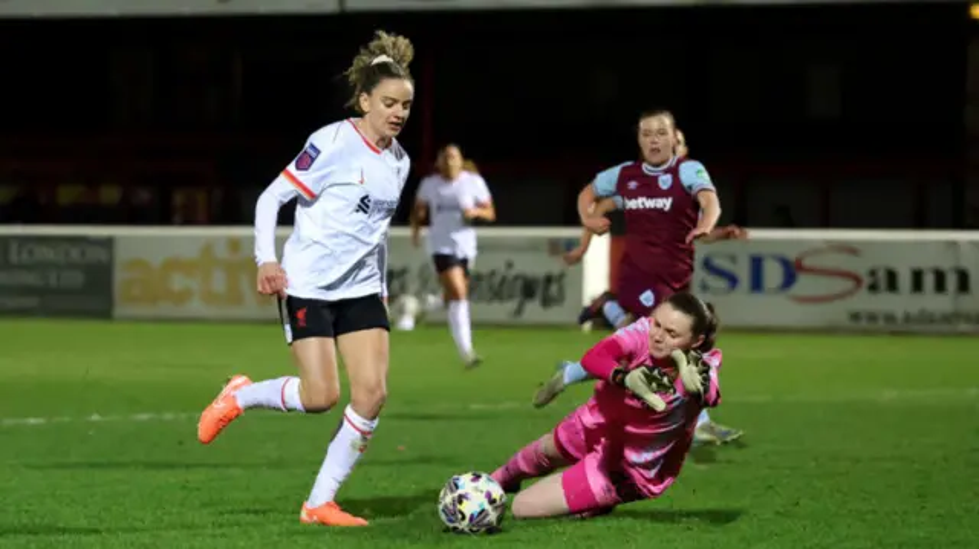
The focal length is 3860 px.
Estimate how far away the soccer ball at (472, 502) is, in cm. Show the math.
Endpoints: (437, 502), (507, 502)
Real size ~ 29.1 cm
Apparent size = 507 - 437 = 70 px
Depth = focal length * real size / apparent size = 3860 * 29.1 / 70 = 1604.7 cm
